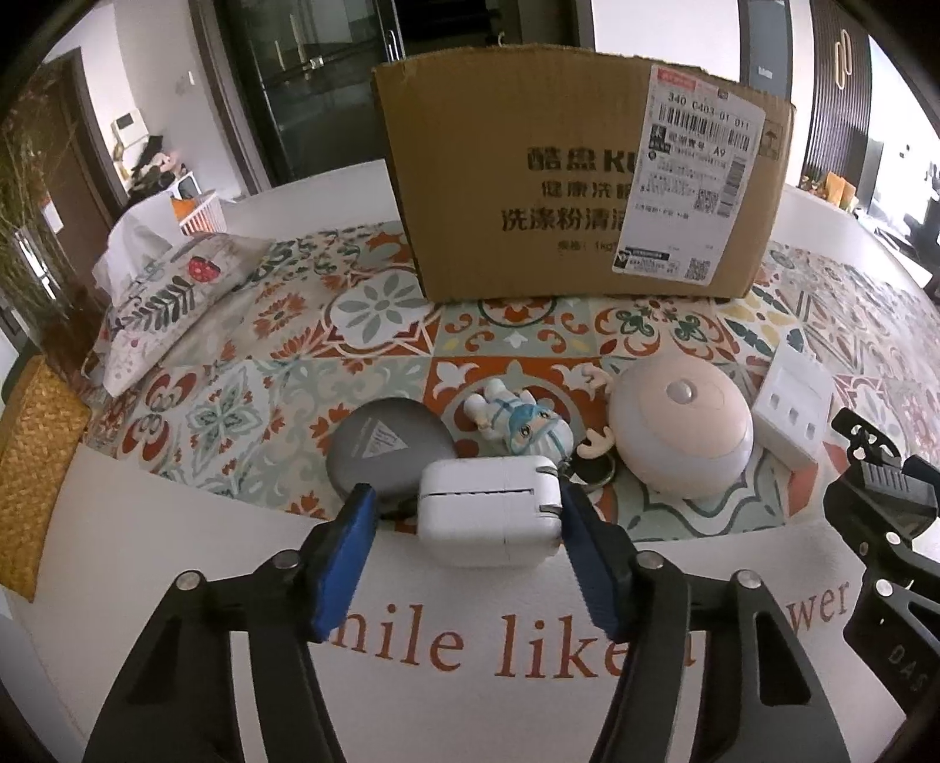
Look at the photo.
Suppose a bug flipped the camera feed horizontally. Would the white adapter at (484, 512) then show up to the right or left of the round peach-coloured lamp? Right.
If the robot turns its camera a little to the left, does the round peach-coloured lamp move toward the middle of the view? No.
